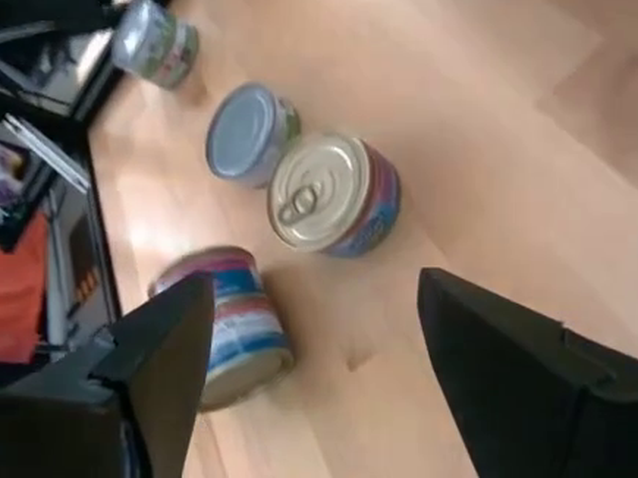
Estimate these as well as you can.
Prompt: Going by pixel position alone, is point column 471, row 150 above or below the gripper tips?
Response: above

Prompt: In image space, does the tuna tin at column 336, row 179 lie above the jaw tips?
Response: yes

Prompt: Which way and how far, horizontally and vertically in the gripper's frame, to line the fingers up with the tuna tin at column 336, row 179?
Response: right by 3.0cm, down by 2.8cm

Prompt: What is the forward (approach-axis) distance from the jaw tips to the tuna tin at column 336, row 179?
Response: 19.3cm

